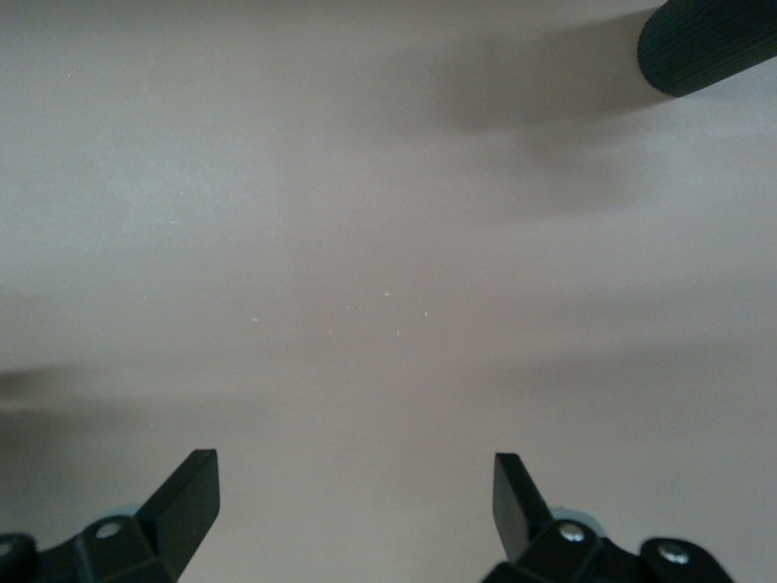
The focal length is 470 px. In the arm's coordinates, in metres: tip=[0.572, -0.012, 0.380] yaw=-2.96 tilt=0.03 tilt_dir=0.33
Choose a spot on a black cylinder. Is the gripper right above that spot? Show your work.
Black cylinder: pixel (697, 43)
Going straight down, the gripper lands at: (387, 306)
Gap right in the picture ~ 0.261 m
Gap up in the picture ~ 0.234 m
Picture right, in the arm's axes = (cos(yaw), sin(yaw)) = (cos(-2.96), sin(-2.96)) = (-0.984, -0.181)
Picture up, in the arm's axes = (-sin(yaw), cos(yaw)) = (0.181, -0.984)
Move = gap right * picture right + gap up * picture up = 0.261 * (-0.984, -0.181) + 0.234 * (0.181, -0.984) = (-0.214, -0.277) m
New position = tip + move = (0.572, -0.012) + (-0.214, -0.277) = (0.358, -0.289) m
Distance to move = sqrt((-0.214)**2 + (-0.277)**2) = 0.350 m
Lined up (within 0.02 m)? 0.350 >= 0.02, so no
